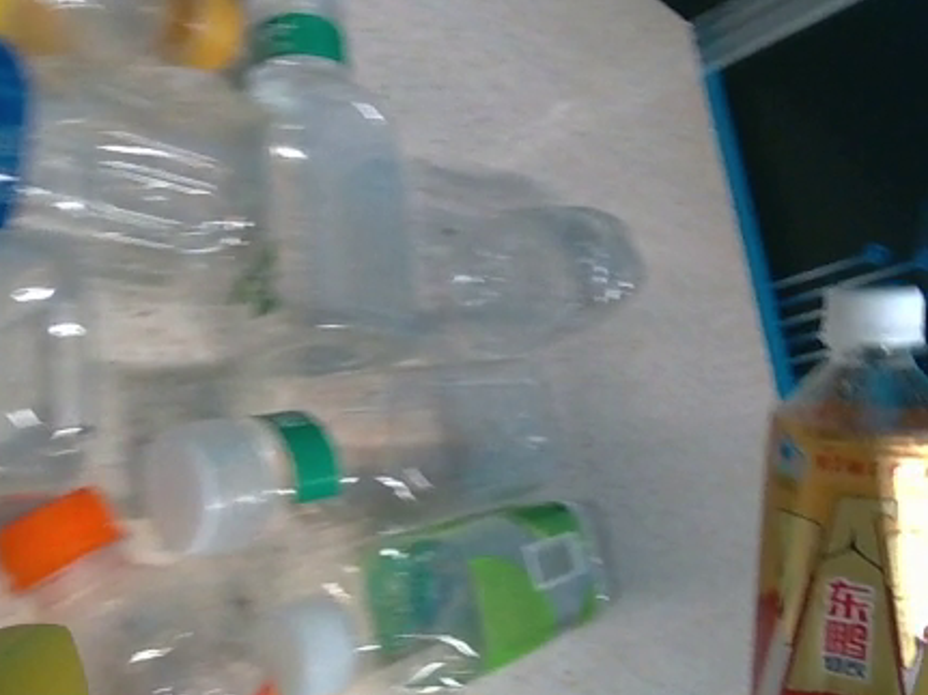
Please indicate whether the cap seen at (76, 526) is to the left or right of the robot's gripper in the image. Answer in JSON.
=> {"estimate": "left"}
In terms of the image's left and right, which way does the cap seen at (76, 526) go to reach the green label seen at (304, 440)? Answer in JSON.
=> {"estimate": "right"}
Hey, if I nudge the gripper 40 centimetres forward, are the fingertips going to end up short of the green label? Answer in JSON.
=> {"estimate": false}
